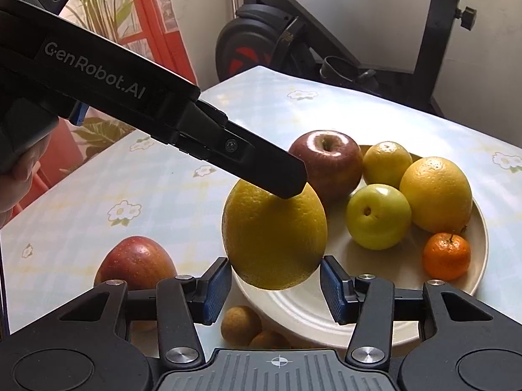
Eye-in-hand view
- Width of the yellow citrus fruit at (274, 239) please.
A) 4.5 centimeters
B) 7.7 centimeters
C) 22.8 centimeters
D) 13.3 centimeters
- A
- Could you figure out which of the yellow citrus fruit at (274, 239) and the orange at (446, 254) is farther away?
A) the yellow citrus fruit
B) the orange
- B
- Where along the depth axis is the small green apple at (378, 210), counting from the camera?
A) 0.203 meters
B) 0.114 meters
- A
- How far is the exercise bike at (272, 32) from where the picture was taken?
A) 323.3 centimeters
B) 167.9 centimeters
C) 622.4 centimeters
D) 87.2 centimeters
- D
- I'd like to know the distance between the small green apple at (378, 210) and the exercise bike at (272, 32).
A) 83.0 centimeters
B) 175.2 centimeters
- A
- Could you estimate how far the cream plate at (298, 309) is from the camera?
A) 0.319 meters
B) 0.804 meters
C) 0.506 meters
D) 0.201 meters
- D
